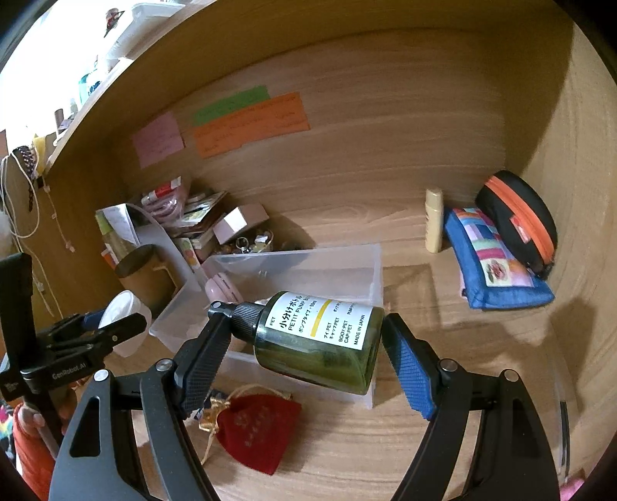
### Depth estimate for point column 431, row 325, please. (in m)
Approximately 0.241 meters.

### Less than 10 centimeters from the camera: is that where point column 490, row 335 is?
no

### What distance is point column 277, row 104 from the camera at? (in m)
The depth is 0.309 meters.

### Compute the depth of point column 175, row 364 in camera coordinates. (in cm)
Around 6.8 centimeters.

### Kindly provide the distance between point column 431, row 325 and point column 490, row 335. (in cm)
Somewhere around 7.6 centimeters.

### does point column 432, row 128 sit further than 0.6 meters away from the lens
no

